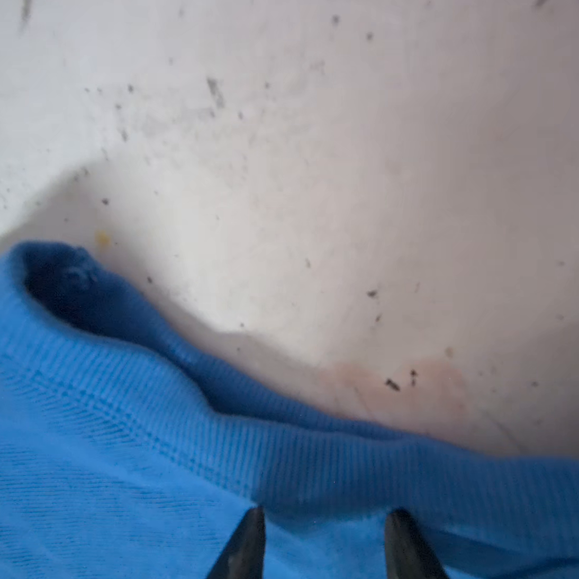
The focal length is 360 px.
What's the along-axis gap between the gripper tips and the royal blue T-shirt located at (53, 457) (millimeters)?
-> 20 mm
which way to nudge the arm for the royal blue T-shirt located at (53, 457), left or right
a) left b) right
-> a
